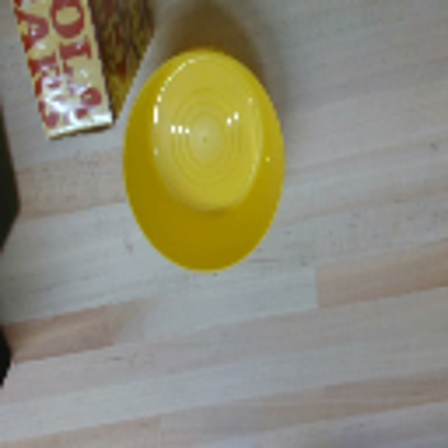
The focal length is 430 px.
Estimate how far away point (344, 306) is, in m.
0.390
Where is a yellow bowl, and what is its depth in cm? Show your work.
Pixel: (204, 155)
Edge pixels: (124, 161), (281, 161)
Span in pixels = 281 − 124 = 157 px
Physical span ≈ 11.3 cm
Distance = focal length × physical span ÷ span in pixels = 430 × 11.3 ÷ 157 = 30.9 cm
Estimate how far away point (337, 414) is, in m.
0.438
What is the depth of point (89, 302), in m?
0.385
